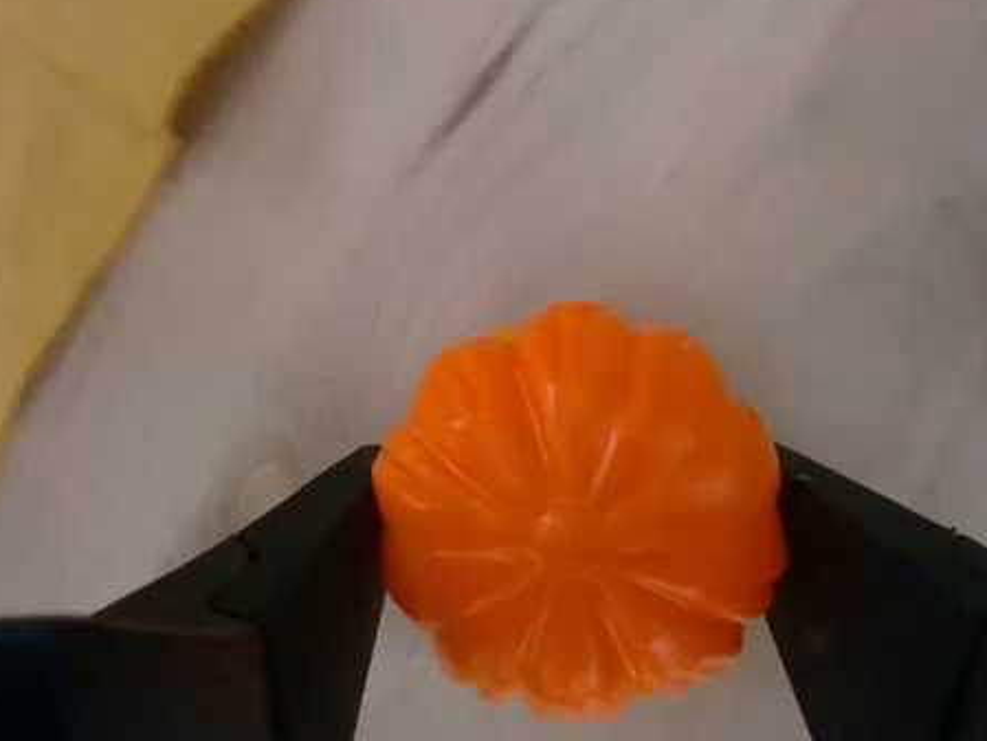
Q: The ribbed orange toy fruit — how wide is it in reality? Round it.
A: 5 cm
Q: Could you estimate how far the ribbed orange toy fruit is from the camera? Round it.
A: 8 cm
